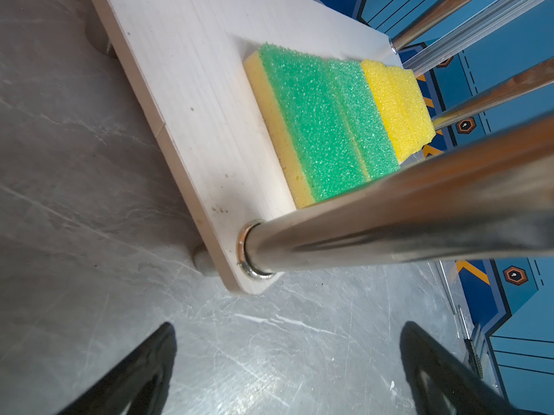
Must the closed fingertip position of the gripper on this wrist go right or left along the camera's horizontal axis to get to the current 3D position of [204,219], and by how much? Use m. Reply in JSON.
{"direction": "left", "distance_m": 0.040}

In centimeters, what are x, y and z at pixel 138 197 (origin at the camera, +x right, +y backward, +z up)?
(-9.0, -15.7, 0.6)

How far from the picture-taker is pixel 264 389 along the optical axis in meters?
0.183

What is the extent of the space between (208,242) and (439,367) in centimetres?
10.5

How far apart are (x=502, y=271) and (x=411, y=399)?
0.501 metres

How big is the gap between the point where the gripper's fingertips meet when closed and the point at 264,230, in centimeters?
4.5

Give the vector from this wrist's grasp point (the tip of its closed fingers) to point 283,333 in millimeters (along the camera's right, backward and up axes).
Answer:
(2, -111, -54)

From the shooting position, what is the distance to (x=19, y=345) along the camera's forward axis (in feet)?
0.372

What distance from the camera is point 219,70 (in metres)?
0.140

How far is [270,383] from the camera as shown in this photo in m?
0.188

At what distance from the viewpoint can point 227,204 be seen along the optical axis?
123 mm

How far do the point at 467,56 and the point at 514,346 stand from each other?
73.9 cm

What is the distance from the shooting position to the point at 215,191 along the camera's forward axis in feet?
0.396

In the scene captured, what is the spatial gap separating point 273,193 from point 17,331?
0.444 ft

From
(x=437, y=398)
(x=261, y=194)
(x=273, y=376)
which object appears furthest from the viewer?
(x=273, y=376)

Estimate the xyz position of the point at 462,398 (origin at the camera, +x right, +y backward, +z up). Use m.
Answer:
(0.051, -0.062, -0.049)

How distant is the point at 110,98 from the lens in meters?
0.160

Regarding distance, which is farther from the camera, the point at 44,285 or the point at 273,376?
the point at 273,376

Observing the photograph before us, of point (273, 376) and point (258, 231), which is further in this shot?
point (273, 376)

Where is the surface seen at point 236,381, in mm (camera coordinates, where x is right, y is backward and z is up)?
(-29, -172, -117)

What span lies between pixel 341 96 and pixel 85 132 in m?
0.184

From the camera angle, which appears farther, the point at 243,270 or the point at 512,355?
the point at 512,355

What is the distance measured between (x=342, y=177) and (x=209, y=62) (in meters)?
0.108

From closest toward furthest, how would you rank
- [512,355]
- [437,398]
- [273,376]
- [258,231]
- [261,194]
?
1. [437,398]
2. [258,231]
3. [261,194]
4. [273,376]
5. [512,355]

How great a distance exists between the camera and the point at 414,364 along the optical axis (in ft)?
0.278

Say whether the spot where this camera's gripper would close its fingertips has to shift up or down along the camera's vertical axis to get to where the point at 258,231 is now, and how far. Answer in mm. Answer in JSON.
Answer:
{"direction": "up", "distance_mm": 38}

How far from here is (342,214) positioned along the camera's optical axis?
0.265 feet
